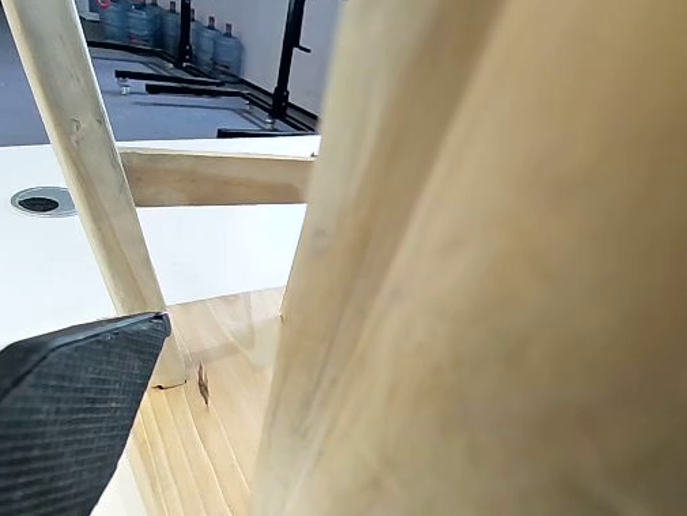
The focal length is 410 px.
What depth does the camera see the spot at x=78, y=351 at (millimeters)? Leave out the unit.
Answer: 70
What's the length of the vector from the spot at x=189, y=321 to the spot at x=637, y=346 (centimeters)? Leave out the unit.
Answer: 27.5
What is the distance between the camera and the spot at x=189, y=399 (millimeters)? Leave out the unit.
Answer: 216
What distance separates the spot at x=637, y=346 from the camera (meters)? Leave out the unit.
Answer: 0.095
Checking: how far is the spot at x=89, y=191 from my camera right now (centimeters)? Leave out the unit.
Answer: 16.4
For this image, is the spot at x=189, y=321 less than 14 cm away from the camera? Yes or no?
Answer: no
